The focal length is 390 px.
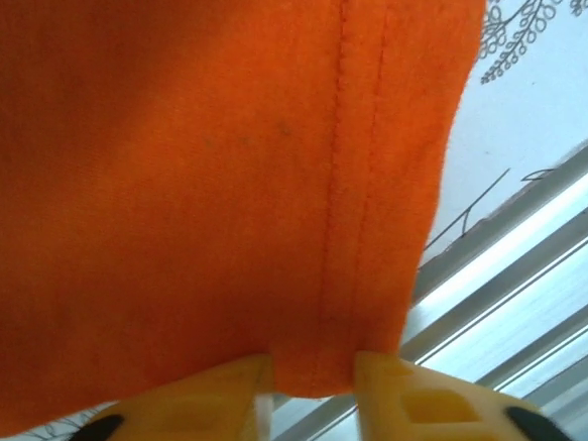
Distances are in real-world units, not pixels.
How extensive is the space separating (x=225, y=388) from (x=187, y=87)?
2.09 inches

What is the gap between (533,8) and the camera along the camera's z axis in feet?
0.21

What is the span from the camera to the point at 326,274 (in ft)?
0.26

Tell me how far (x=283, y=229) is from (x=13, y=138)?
0.152ft

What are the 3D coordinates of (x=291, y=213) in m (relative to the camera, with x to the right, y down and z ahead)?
(0.000, -0.001, 0.073)

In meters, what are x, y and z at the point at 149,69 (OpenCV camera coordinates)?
(-0.022, -0.023, 0.061)

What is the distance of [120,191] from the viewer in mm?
69

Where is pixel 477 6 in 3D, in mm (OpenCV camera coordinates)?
(29, -34, 62)

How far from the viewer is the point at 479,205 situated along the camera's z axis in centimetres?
8.1

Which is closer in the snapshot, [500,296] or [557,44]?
[557,44]

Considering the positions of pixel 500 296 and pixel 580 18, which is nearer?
pixel 580 18

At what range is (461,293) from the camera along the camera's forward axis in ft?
0.30

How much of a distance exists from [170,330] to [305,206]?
0.125 ft

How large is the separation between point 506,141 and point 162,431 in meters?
0.08

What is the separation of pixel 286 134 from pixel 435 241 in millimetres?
40

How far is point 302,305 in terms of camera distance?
3.20 inches

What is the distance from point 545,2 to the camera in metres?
0.07

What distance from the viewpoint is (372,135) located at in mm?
67

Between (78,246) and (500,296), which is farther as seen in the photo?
(500,296)

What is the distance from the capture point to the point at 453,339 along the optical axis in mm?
99
